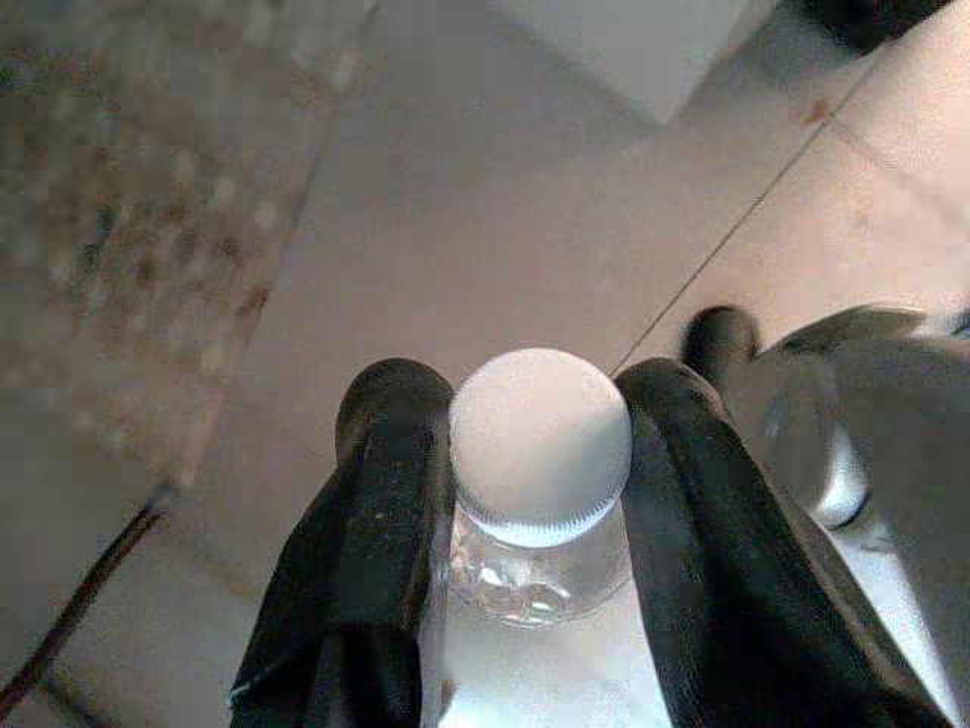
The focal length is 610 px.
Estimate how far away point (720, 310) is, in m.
0.572
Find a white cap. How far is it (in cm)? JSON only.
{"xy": [540, 420], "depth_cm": 8.7}
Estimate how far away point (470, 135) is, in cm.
59.6
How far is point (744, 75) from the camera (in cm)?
53.4
